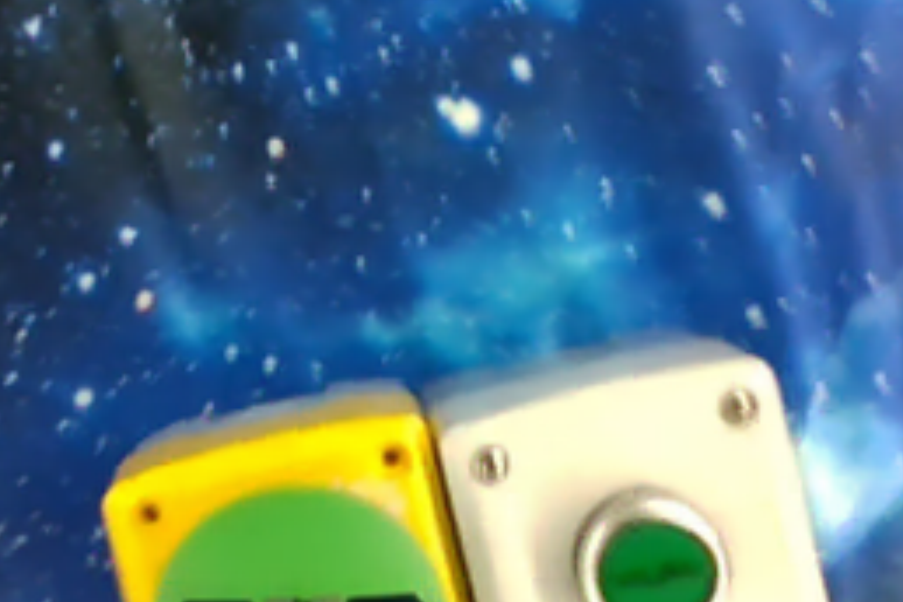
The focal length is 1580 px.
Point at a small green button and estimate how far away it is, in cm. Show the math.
Pixel: (659, 565)
Edge pixels: (600, 575), (719, 575)
Apparent size = 719 - 600 = 119 px
Physical size ≈ 2.3 cm
Distance = focal length × physical size / apparent size = 1580 × 2.3 / 119 = 30.5 cm
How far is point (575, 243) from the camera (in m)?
0.39
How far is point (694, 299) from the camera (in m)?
0.39
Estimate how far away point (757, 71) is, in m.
0.39
